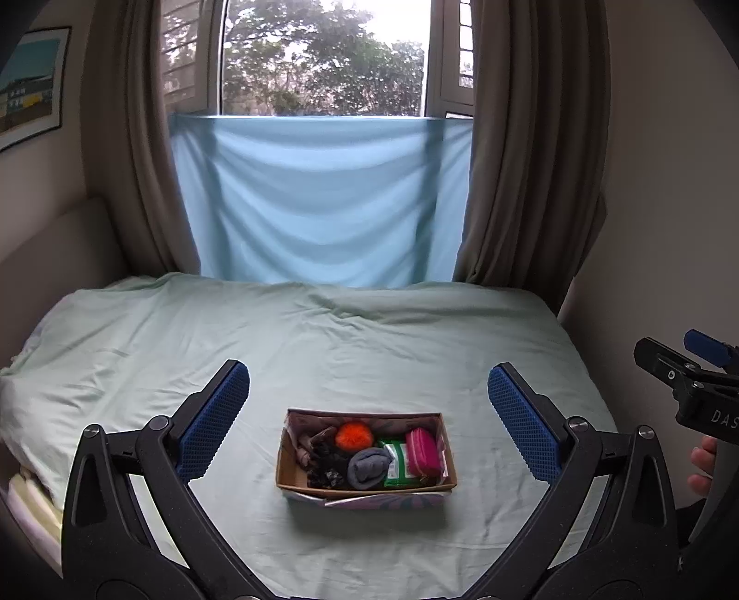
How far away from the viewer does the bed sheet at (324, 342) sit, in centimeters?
About 81.0 centimeters.

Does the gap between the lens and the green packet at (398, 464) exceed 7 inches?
Yep

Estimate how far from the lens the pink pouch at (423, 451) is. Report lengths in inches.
That's 18.5 inches.

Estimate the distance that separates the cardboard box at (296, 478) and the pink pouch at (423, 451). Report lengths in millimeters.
Close to 260 millimeters.

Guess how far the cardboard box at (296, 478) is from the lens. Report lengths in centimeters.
Maybe 46.4 centimeters.

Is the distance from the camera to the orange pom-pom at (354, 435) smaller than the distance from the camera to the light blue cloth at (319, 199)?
Yep

